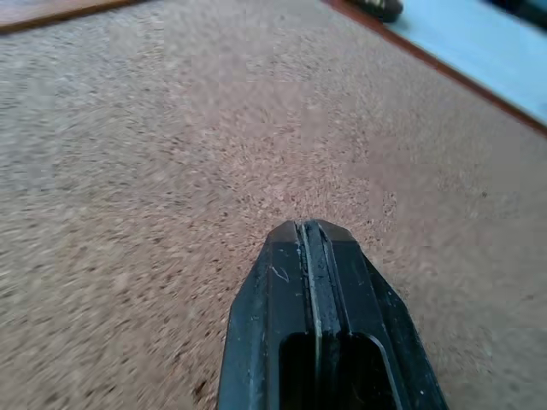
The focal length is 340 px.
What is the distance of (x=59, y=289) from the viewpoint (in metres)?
0.086

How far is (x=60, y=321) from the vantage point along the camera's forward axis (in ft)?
0.269

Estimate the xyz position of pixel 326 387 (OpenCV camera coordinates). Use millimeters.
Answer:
(10, 33, 61)

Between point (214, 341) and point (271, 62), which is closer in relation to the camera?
point (214, 341)

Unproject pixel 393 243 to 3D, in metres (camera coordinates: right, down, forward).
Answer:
(0.048, 0.014, 0.134)

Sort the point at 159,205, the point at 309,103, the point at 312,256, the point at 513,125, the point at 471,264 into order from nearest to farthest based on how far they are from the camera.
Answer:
the point at 312,256 → the point at 159,205 → the point at 471,264 → the point at 309,103 → the point at 513,125

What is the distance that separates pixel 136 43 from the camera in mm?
159

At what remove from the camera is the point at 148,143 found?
0.410 ft

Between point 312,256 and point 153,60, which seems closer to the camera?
point 312,256

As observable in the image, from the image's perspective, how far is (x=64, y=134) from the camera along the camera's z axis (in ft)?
0.378

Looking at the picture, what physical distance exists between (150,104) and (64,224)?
0.063m

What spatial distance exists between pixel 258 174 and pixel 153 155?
0.040m

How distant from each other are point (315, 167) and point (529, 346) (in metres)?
0.107

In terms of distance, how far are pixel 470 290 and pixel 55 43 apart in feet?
0.659

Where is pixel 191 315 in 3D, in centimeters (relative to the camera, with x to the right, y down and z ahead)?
(-2.3, 3.0, 9.3)

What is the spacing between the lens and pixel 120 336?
3.32 inches

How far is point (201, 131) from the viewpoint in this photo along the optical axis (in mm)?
137

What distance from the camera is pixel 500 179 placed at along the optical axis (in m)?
0.189

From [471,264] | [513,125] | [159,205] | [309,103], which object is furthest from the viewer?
[513,125]

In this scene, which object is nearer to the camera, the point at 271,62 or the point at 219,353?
the point at 219,353

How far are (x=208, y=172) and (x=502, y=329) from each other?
126 millimetres

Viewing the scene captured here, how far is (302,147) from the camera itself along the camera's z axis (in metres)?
0.152

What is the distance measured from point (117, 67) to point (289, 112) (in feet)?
0.261
